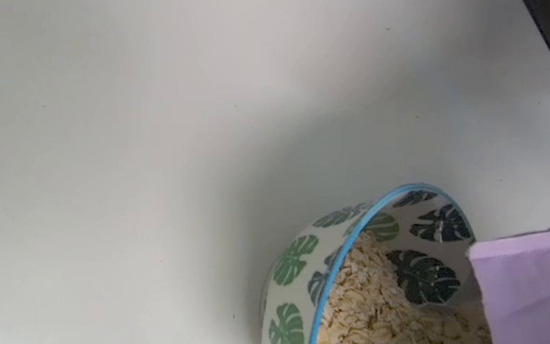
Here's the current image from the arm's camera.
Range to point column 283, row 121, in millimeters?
About 237 millimeters
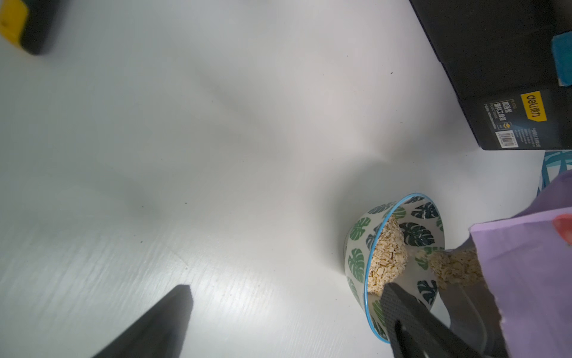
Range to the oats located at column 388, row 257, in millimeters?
About 215 millimeters
